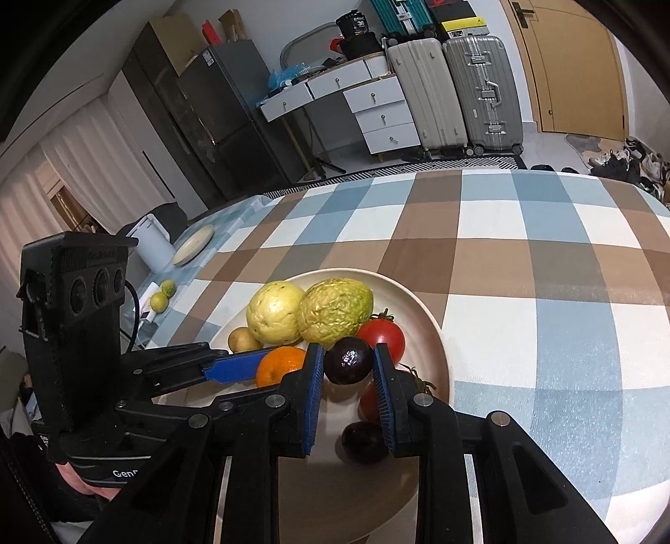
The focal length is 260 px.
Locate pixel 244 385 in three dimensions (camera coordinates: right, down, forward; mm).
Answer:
(-81, 75, 181)

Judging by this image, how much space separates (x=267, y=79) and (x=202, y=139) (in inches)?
32.47

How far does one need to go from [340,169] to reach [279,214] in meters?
1.579

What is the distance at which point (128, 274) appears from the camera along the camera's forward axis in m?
0.885

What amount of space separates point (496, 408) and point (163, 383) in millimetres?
203

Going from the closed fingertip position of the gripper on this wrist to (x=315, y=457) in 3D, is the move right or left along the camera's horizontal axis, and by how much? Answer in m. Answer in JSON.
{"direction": "left", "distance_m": 0.020}

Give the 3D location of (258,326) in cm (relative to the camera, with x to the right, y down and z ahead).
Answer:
(-6.2, 2.6, 17.1)

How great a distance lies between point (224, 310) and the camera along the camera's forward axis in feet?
0.918

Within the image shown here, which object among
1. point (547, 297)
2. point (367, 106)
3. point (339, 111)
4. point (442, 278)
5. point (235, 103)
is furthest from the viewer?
point (339, 111)

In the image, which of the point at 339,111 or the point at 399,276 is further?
the point at 339,111

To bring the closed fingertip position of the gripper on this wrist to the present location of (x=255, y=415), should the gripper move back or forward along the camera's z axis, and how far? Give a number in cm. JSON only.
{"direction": "back", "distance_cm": 5.9}

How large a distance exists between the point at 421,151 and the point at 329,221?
4.717 ft

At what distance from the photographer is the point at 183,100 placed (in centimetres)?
148.5

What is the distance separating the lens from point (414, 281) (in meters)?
0.200

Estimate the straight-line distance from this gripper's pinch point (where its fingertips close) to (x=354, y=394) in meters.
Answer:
0.035

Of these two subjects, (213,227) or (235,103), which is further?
(235,103)

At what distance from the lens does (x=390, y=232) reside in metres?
0.256

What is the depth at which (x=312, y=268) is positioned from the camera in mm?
265

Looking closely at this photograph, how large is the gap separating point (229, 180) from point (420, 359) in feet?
8.427

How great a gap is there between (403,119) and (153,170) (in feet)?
9.754

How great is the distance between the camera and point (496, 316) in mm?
150

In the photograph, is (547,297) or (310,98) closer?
(547,297)

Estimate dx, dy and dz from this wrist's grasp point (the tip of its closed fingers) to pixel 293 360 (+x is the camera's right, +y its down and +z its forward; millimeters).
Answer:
(-33, 6, 20)

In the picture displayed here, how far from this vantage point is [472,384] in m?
0.129

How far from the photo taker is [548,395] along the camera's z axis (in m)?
0.101

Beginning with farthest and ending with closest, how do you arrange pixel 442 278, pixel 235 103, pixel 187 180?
pixel 187 180 > pixel 235 103 > pixel 442 278

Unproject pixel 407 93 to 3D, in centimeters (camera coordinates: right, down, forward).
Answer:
(34.3, -112.0, 111.9)
